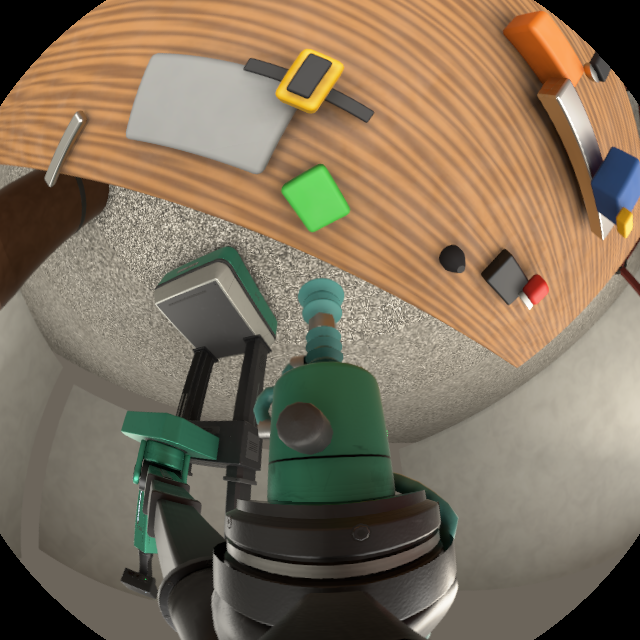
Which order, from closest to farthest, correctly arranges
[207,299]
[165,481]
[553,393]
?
[165,481] → [207,299] → [553,393]

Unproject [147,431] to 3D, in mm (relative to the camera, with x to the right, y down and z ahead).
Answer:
(-548, 354, 534)

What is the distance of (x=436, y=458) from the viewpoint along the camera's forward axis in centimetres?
350.6

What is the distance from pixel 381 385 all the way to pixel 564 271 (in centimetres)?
189.6

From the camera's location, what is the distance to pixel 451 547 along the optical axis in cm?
2.9

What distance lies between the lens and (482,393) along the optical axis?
8.231 ft

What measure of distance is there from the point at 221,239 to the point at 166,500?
3.378ft

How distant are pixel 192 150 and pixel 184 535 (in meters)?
0.344

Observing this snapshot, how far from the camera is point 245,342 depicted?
3.605 ft

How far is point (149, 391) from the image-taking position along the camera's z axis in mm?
2192

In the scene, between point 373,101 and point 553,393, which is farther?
point 553,393

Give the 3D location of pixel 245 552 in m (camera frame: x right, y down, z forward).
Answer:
(-0.016, 0.051, 0.030)

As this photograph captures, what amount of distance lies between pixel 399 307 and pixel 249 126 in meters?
1.304

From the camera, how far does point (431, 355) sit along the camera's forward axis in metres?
1.723

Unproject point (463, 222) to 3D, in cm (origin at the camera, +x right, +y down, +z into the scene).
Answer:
(18.1, -12.3, 23.6)

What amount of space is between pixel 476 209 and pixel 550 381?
3.908 metres

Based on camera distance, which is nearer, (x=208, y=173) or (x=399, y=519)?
(x=399, y=519)

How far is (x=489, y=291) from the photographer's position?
0.317 meters

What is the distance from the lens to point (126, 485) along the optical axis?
208.8 centimetres

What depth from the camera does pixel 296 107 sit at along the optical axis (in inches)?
5.07

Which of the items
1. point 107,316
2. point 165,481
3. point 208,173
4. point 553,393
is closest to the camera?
point 208,173

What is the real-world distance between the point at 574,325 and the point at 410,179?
3.307 m
